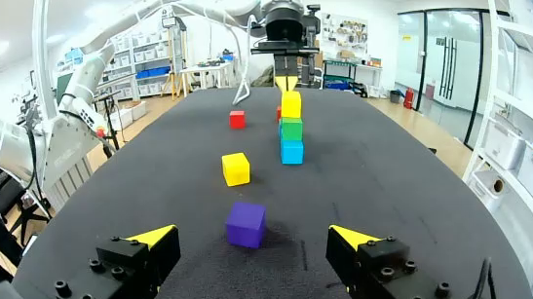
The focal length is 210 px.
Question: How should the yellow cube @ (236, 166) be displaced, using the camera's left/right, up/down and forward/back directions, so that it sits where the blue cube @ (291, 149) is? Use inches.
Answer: right by 3.0 / up by 0.9 / forward by 1.8

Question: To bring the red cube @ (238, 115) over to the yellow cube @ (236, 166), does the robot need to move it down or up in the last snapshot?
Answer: down

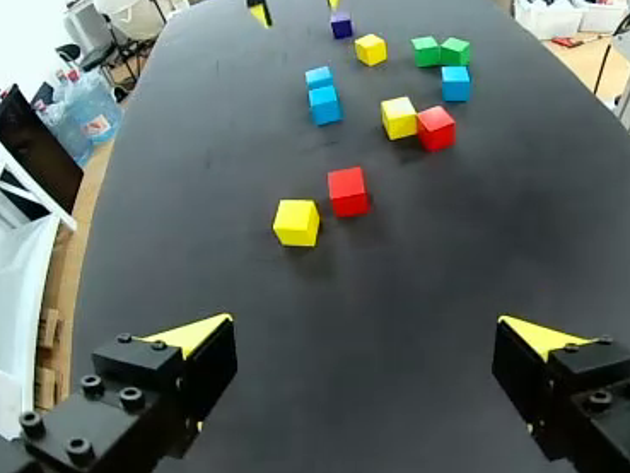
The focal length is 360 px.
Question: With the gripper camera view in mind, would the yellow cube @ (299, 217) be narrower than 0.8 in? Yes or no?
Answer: No.

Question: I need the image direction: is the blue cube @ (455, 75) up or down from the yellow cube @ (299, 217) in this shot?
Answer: up

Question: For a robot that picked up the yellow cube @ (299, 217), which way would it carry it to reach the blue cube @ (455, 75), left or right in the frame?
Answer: right

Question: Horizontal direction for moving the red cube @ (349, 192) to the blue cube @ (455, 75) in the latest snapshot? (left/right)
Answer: right

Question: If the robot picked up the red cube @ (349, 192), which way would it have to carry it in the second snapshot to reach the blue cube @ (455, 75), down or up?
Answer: up

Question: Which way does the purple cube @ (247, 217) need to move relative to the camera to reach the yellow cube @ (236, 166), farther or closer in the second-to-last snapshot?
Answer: farther

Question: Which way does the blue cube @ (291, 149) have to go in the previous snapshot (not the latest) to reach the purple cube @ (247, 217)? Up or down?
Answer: down

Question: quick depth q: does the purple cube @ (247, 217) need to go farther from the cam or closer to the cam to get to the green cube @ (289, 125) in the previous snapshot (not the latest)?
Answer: farther

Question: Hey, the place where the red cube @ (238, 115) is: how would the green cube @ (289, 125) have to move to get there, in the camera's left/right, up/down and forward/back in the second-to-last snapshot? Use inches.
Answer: left by 3.5 / up by 1.6 / forward by 4.9

